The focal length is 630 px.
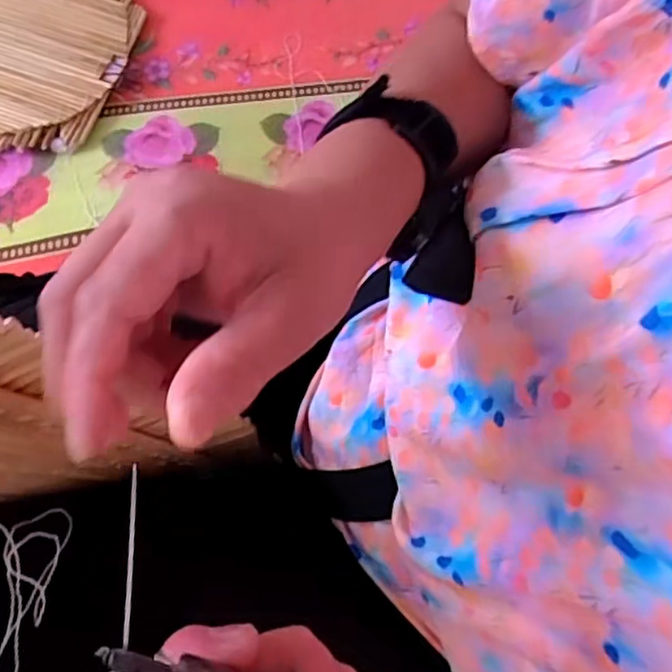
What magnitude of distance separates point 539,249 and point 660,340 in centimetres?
5.5

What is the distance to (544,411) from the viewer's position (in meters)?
0.276

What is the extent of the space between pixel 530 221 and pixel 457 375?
0.283 ft

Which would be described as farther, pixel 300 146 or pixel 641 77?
pixel 300 146

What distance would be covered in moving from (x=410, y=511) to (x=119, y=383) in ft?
0.714

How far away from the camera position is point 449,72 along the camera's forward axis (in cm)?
31.9

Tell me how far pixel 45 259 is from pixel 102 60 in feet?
1.012

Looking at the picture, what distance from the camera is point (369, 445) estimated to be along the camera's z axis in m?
0.376

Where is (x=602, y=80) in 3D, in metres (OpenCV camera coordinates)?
(0.108, -0.108, 0.274)

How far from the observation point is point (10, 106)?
2.486 ft

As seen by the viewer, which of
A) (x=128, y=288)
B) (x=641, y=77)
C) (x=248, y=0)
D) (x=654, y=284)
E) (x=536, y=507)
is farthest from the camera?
(x=248, y=0)

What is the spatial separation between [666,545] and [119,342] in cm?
18.8

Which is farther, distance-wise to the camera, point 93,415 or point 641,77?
point 641,77

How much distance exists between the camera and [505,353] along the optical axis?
0.289 m

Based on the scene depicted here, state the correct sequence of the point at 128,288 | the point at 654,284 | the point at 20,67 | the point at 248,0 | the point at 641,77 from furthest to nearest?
the point at 248,0
the point at 20,67
the point at 641,77
the point at 654,284
the point at 128,288

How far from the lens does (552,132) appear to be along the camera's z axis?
314 millimetres

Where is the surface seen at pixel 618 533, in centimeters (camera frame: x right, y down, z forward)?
(9.4, 6.6, 25.9)

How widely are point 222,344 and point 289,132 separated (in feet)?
2.409

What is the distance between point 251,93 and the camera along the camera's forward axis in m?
0.857

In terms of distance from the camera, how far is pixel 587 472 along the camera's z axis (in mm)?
264

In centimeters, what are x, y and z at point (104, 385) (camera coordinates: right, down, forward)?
(-6.3, 1.3, 16.6)

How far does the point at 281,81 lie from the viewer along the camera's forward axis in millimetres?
867
